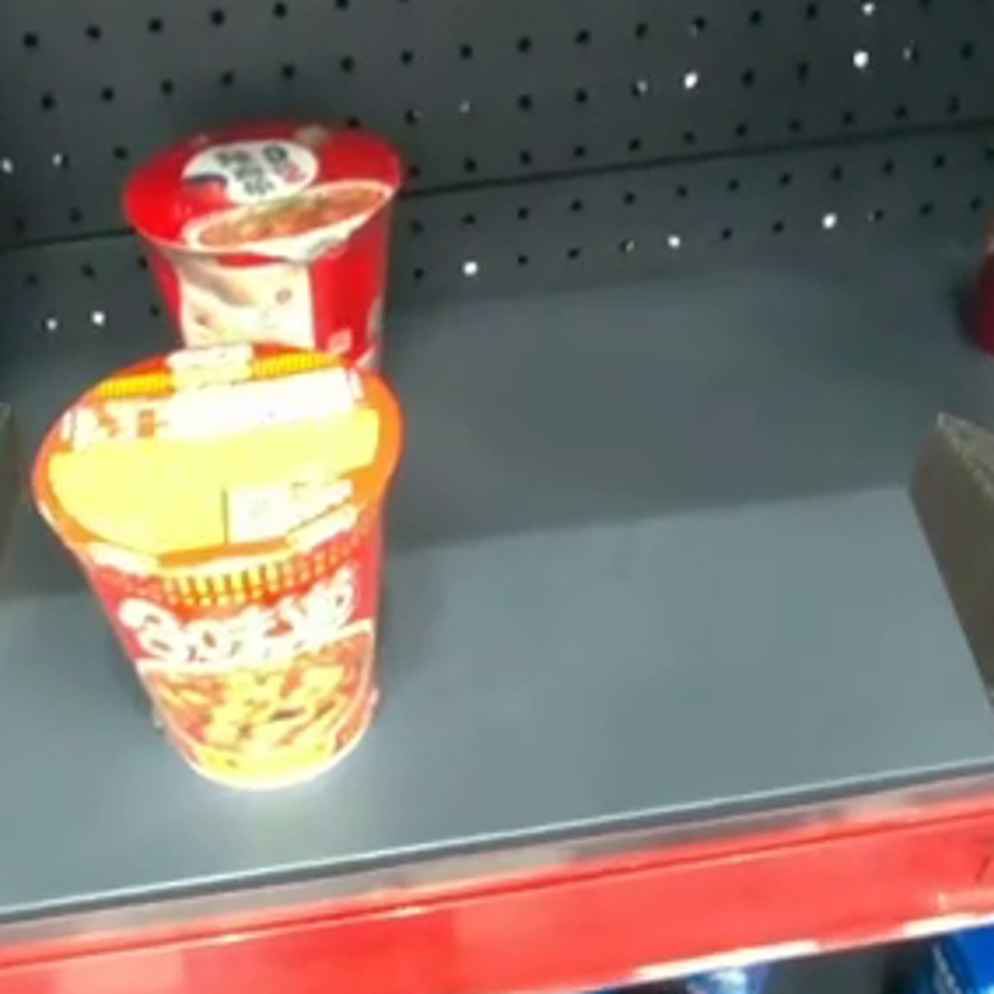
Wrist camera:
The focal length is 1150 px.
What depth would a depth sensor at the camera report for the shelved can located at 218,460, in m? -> 0.286m.
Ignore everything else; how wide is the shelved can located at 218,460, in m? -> 0.080m.
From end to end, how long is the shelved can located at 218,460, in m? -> 0.117m.
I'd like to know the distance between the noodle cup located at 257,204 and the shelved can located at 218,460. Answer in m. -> 0.141m.
